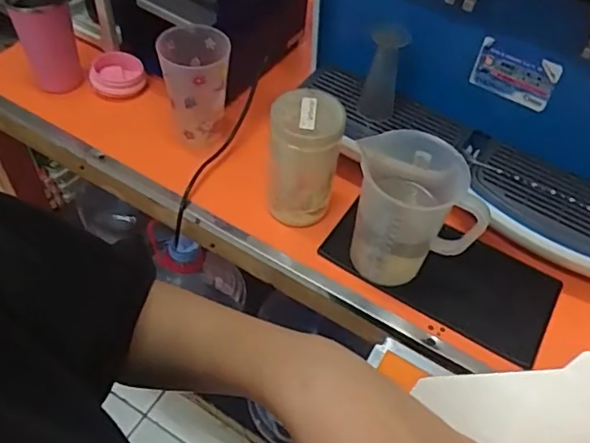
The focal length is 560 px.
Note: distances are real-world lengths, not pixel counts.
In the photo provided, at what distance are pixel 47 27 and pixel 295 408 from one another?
0.827m

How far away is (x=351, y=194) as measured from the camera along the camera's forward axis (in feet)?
2.671

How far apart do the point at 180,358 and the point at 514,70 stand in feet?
1.836

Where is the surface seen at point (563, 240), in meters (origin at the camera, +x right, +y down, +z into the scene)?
(0.336, 0.023, 0.697)

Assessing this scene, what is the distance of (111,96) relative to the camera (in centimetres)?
88.2

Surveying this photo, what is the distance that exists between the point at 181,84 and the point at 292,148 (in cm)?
18.9

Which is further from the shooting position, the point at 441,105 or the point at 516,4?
the point at 441,105

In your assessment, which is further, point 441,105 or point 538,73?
point 441,105

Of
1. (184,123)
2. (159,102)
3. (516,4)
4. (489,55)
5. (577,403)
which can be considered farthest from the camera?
(159,102)

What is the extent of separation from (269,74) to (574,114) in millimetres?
478

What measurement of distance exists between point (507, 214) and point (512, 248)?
59mm

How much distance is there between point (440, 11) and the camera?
684 mm

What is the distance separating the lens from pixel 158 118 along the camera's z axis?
2.832 feet

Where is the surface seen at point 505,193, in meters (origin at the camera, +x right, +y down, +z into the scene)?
(0.273, -0.037, 0.726)

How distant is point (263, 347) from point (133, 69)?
0.707 metres

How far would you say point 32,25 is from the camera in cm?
88.4

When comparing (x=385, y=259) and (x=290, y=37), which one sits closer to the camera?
(x=385, y=259)

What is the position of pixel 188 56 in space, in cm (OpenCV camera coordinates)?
(-14.9, -23.1, 78.6)

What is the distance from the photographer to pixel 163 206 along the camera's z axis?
31.74 inches

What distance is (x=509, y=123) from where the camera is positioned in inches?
30.02

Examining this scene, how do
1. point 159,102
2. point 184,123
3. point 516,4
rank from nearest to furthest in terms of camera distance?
point 516,4 → point 184,123 → point 159,102

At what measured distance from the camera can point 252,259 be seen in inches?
30.09

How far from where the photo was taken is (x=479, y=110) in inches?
30.21
